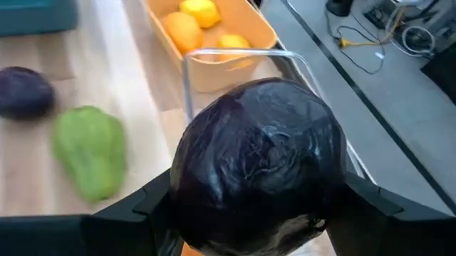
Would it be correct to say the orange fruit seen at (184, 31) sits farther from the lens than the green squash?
yes
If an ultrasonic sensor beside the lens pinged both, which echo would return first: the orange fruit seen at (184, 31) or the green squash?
the green squash
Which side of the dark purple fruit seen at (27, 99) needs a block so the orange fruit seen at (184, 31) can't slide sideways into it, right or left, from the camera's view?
right
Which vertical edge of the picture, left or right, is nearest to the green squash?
left
